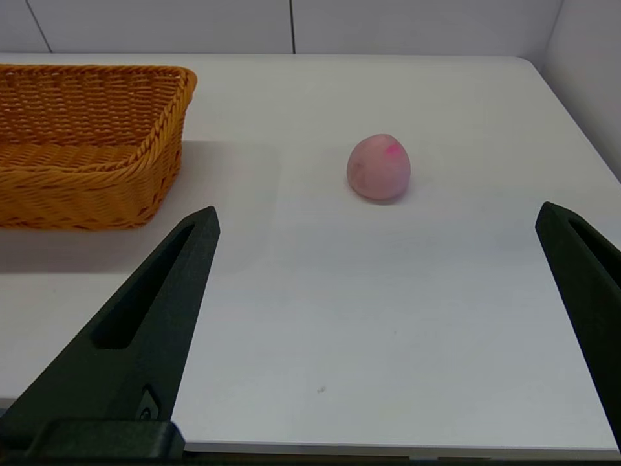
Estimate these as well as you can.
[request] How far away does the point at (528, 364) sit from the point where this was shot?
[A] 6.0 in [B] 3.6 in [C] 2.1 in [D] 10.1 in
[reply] D
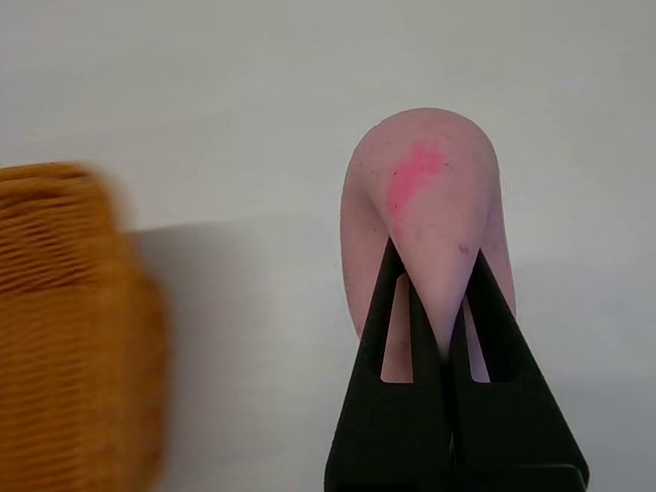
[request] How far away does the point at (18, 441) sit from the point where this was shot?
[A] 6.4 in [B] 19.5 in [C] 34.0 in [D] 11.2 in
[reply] D
